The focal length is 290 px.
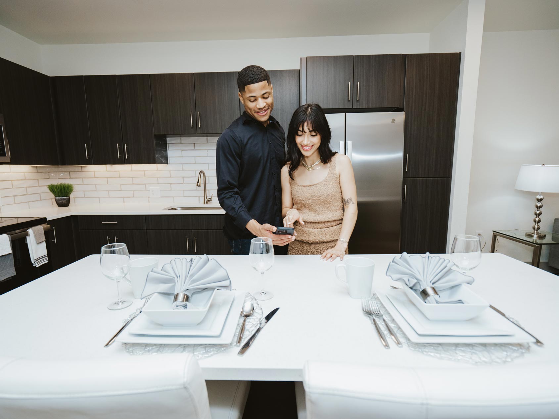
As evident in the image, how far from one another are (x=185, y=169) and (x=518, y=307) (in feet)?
10.7

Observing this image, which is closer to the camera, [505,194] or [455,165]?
[455,165]

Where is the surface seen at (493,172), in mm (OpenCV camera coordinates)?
(2582, -451, 3547)

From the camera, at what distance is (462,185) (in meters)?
2.82

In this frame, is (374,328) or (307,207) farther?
(307,207)

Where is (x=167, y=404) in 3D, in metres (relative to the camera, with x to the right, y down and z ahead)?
(-0.17, 0.30, 0.45)

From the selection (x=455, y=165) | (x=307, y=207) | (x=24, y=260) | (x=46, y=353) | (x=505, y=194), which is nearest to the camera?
(x=46, y=353)

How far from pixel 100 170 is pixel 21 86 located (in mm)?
1073

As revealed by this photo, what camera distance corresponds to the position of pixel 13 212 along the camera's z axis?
9.61 ft

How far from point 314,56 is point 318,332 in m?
2.69

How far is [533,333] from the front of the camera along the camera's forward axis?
2.47 ft

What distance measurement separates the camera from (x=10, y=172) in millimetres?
2932

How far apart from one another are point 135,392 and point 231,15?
3195 millimetres

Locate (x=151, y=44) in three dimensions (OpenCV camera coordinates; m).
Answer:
(-1.48, -1.90, 3.35)

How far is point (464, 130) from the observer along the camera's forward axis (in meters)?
2.75

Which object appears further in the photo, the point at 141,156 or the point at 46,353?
the point at 141,156

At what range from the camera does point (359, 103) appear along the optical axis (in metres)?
2.82

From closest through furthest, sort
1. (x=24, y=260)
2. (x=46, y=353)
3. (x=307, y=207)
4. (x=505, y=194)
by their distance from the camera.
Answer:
(x=46, y=353) < (x=307, y=207) < (x=24, y=260) < (x=505, y=194)

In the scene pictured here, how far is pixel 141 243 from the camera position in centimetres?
306

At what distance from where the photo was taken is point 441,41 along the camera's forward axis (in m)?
3.04

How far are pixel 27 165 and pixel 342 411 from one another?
151 inches

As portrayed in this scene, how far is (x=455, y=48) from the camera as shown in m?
2.77

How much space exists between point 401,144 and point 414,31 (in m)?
1.50
